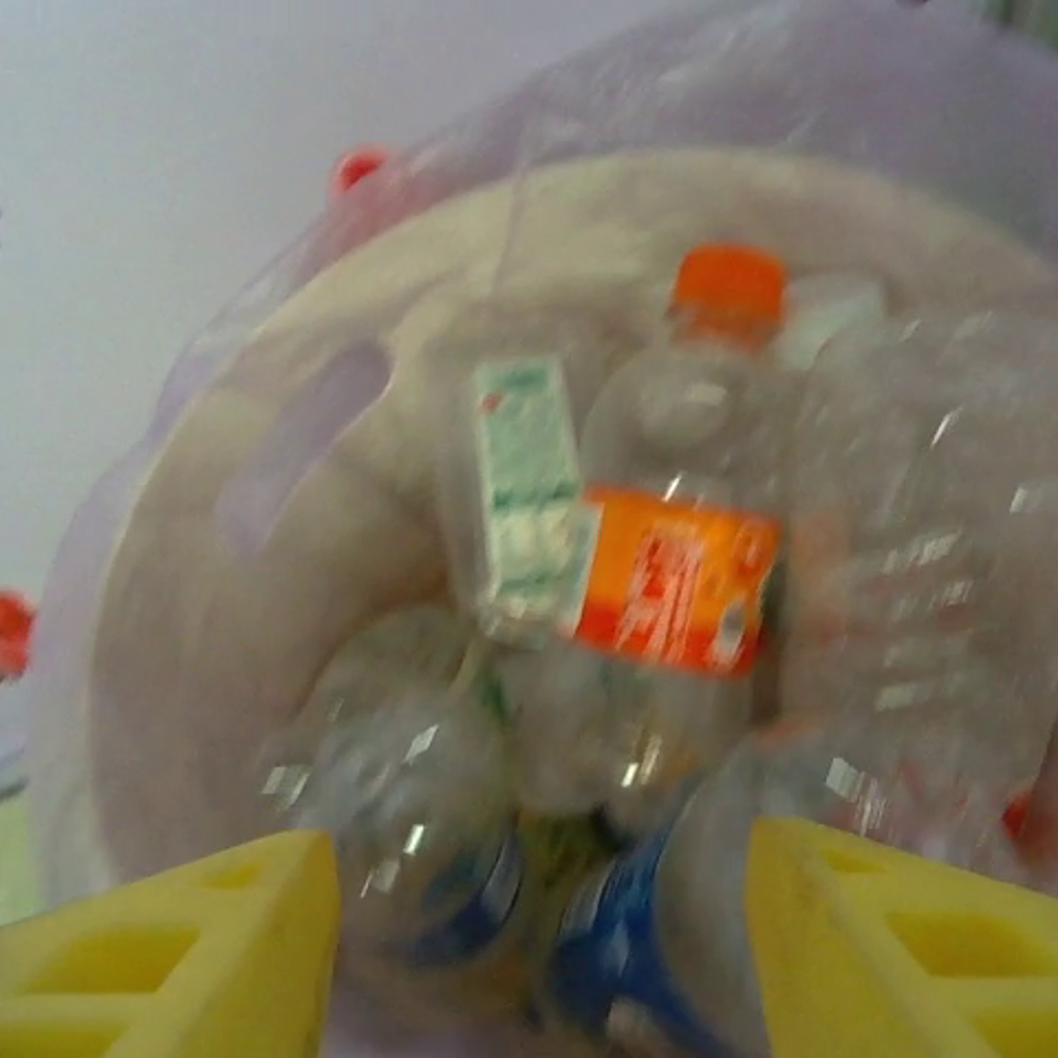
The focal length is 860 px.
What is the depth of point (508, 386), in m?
0.255
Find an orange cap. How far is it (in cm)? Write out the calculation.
Position in the image: (730, 285)
Endpoints: (676, 285), (783, 297)
Size in the image = √((783 - 676)² + (297 - 285)²) = 108 px
Physical size ≈ 2.9 cm
Distance from the camera = focal length × physical size / size in the image = 860 × 2.9 / 108 = 23.1 cm
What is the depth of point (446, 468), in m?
0.266
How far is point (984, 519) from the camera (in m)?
0.198
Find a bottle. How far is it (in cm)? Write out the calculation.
Position in the image: (955, 505)
Endpoints: (895, 711), (1000, 311)
Size in the image = √((1000 - 895)² + (711 - 311)²) = 414 px
Physical size ≈ 9.9 cm
Distance from the camera = focal length × physical size / size in the image = 860 × 9.9 / 414 = 20.6 cm
